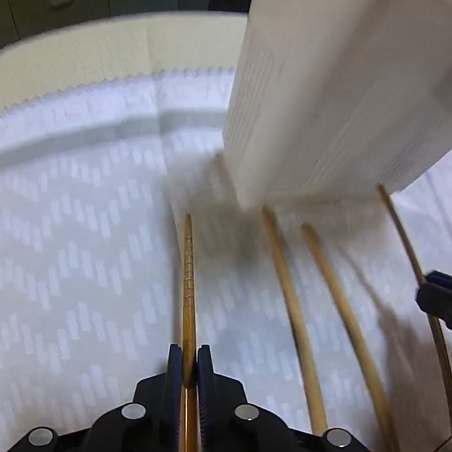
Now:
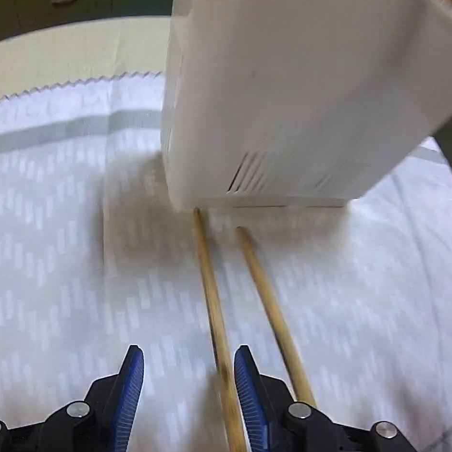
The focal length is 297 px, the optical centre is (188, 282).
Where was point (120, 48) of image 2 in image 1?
[151, 46]
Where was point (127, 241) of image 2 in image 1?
[203, 242]
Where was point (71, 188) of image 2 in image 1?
[135, 191]
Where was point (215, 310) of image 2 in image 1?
[294, 305]
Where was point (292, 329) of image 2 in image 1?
[357, 317]
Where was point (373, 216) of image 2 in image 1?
[411, 206]
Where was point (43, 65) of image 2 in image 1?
[72, 64]
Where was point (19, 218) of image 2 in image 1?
[82, 224]
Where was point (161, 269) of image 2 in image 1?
[240, 269]
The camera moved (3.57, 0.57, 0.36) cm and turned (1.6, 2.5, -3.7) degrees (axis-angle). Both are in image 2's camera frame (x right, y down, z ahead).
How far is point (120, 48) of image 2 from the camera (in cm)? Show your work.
Same point in image 1: (151, 46)
Lens distortion: too large to triangulate
Depth by eye ~ 21.7 cm
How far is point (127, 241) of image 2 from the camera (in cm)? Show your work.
Same point in image 1: (203, 242)
Lens distortion: small
With the camera's turn undone = (203, 242) rotated by (-1.6, -2.5, 3.7) degrees = (192, 251)
Disparity in x = 192 - 127 = 65 px
Pixels from centre = 192 - 188 = 4 px
Depth = (focal length * move right - pixels from centre * move ahead) / disparity = (297 * 3.57 - 4 * 0.36) / 65 = (1060.29 - 1.44) / 65 = 1058.85 / 65 = 16.3 cm
